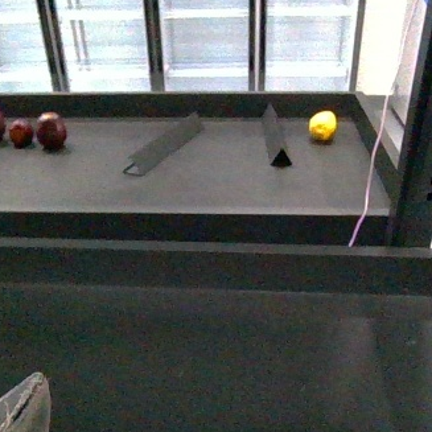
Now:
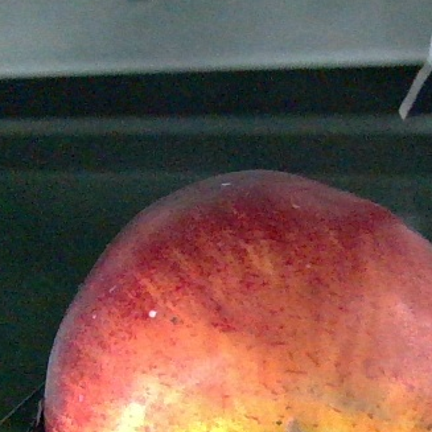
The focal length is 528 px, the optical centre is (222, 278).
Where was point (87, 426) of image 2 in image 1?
moved
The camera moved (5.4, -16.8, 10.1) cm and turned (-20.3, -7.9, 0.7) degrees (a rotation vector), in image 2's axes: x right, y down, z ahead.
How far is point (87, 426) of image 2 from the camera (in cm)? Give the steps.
In image 1: it moved, so can't triangulate
Depth by eye ≈ 6.8 cm
